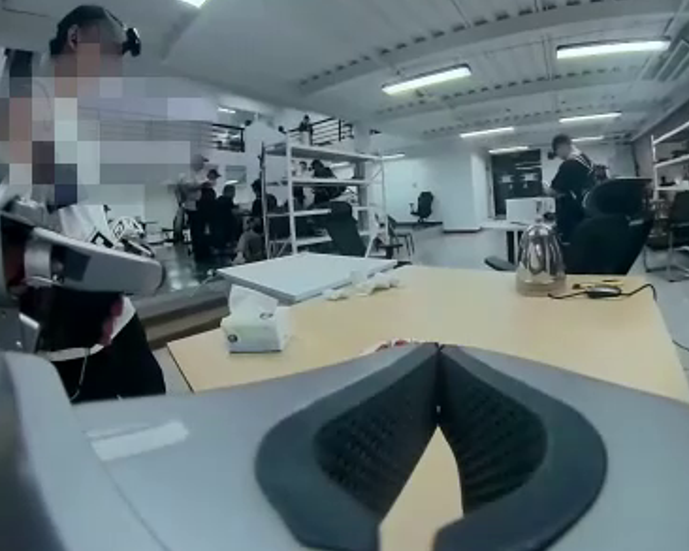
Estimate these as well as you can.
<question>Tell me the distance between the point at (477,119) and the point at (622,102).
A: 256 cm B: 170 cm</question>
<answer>A</answer>
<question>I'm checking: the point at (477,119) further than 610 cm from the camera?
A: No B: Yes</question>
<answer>A</answer>
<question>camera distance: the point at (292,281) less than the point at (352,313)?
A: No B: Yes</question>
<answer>A</answer>
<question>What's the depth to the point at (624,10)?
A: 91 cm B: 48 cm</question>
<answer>A</answer>
